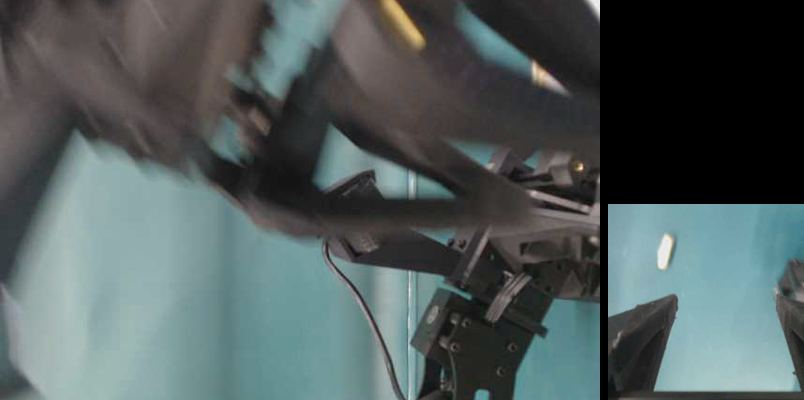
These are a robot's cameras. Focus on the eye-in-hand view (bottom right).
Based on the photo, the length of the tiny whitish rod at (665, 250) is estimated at 31mm.
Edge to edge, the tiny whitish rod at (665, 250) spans 12mm.
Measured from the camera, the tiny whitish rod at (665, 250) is 276mm away.
